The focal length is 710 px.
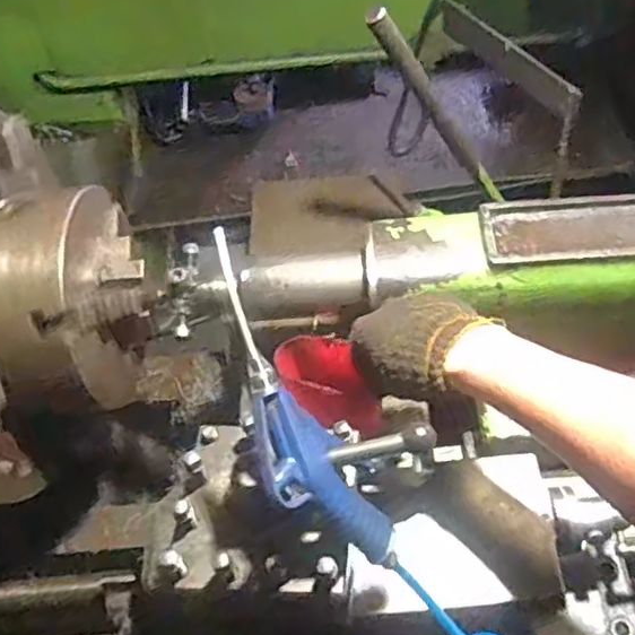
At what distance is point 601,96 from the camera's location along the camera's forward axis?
198.8 cm

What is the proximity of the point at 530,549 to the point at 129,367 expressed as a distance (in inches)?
18.44

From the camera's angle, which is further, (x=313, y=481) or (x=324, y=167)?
(x=324, y=167)

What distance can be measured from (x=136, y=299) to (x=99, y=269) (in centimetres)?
5.0

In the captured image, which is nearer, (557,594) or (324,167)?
(557,594)

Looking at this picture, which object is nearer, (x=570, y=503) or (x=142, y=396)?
(x=570, y=503)

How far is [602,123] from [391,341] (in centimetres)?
170.8

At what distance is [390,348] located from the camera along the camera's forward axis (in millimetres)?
590

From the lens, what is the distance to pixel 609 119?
6.490ft

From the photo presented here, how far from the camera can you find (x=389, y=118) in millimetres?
1810

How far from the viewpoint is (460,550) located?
63.9 cm

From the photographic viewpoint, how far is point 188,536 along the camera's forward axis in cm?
57.5

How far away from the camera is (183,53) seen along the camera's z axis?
1760mm

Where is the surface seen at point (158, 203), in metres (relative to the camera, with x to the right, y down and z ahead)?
(-0.442, -0.326, 2.122)

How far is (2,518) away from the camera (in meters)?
1.017

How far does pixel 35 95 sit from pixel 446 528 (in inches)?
62.35

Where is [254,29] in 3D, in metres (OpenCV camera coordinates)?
(-0.140, -0.684, 1.720)

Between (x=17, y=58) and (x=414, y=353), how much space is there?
155.2 centimetres

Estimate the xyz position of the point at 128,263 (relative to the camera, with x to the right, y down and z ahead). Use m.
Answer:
(-0.192, -0.056, 0.774)

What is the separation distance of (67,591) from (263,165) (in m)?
1.348

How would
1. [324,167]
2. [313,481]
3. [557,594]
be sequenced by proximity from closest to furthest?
1. [313,481]
2. [557,594]
3. [324,167]

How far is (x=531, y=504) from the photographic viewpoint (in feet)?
2.165

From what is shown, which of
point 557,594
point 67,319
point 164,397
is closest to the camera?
point 557,594
